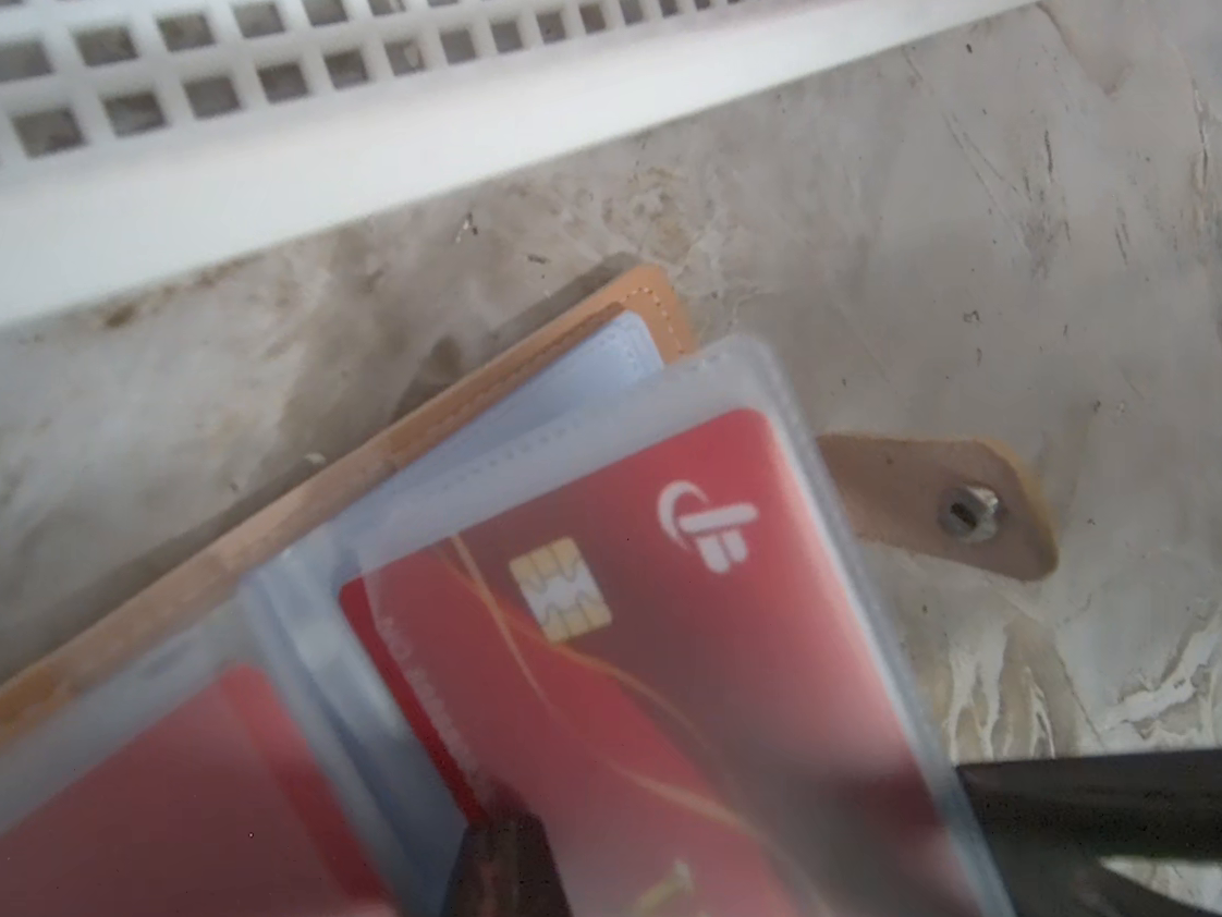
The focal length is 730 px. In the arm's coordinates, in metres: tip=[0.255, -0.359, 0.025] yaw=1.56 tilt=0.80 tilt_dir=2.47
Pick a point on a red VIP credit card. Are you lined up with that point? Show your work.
Red VIP credit card: pixel (656, 693)
Spot straight below the gripper: (463, 831)
Error right in the picture ≈ 0.005 m
Error up in the picture ≈ 0.022 m
Picture right, in the arm's axes = (cos(yaw), sin(yaw)) = (cos(1.56), sin(1.56)) = (0.011, 1.000)
Picture up, in the arm's axes = (-sin(yaw), cos(yaw)) = (-1.000, 0.011)
Move = error right × picture right + error up × picture up = 0.005 × (0.011, 1.000) + 0.022 × (-1.000, 0.011) = (-0.022, 0.005) m
Goal = tip + move = (0.255, -0.359) + (-0.022, 0.005) = (0.233, -0.354) m
Length of the move = √((-0.022)² + 0.005²) = 0.023 m
Lined up (within 0.02 m)? 0.023 ≥ 0.02, so no
